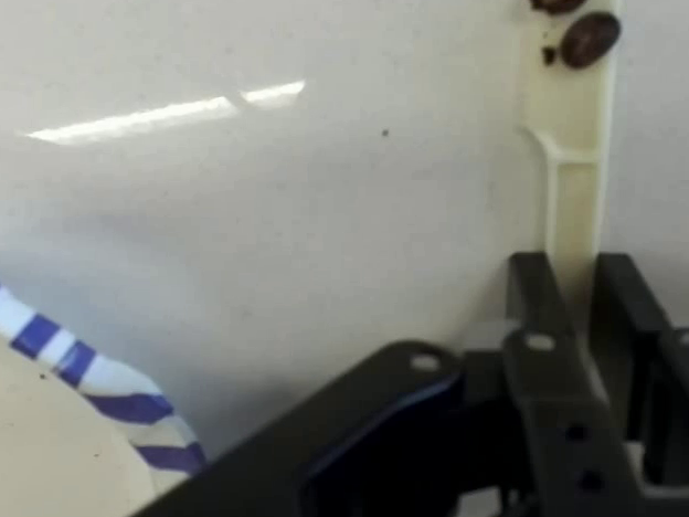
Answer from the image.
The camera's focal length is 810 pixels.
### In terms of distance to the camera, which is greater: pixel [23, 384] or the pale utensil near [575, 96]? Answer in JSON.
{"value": "pixel [23, 384]"}

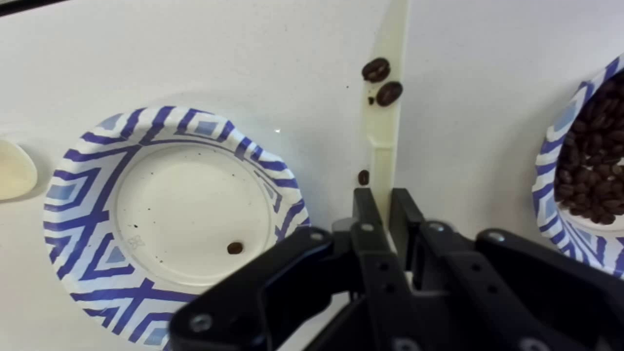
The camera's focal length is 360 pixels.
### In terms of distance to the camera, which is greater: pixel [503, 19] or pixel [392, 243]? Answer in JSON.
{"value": "pixel [503, 19]"}

